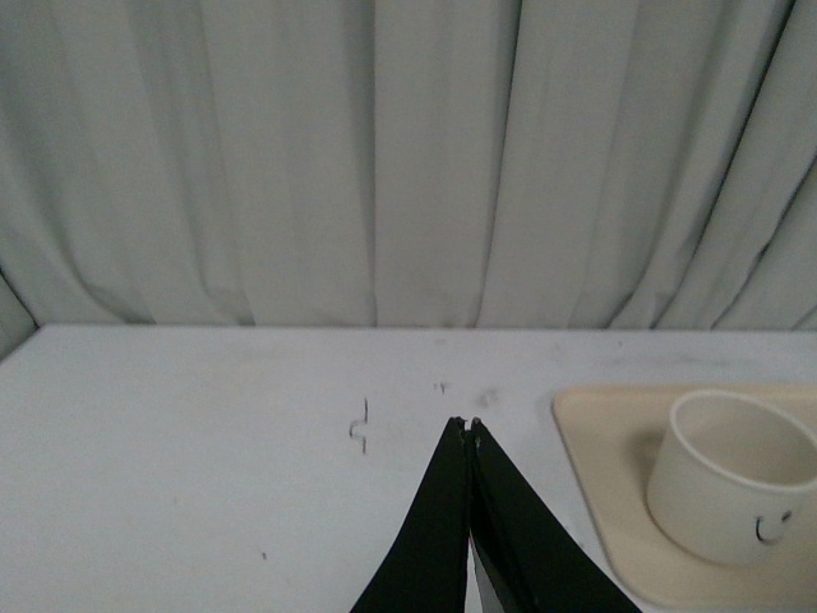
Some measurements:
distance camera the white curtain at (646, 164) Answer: The white curtain at (646, 164) sits about 49.7 centimetres away.
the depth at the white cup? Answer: Looks like 36.0 centimetres.
